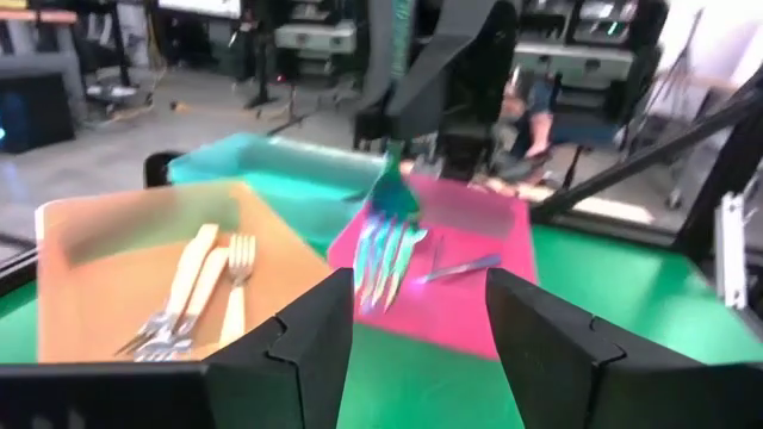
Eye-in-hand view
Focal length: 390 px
If someone looks at this photo as it is, which side, left or right, should they search for the cream-handled fork at (x=242, y=248)?
Answer:
Left
To set a cup down right next to the cream-handled fork at (x=242, y=248), which side of the image should it go on, right or left?
Answer:
Left
